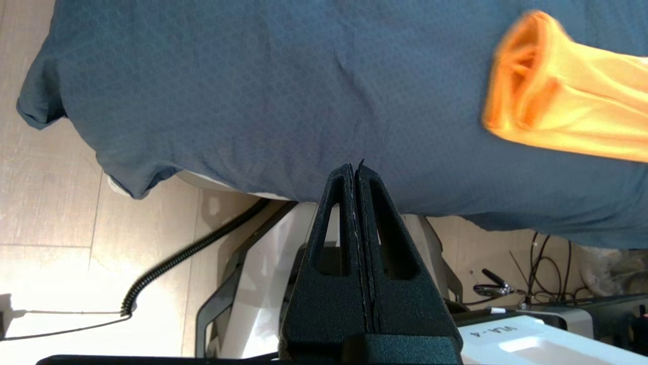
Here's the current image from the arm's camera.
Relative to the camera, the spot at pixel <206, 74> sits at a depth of 252 mm.
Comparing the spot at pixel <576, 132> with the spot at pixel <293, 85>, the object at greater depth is the spot at pixel <576, 132>.
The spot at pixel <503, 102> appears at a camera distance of 340 mm.
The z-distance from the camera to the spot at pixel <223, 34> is 246 mm.
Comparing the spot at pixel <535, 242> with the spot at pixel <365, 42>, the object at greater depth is the spot at pixel <535, 242>.
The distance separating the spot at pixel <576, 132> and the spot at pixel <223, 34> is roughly 399 mm.
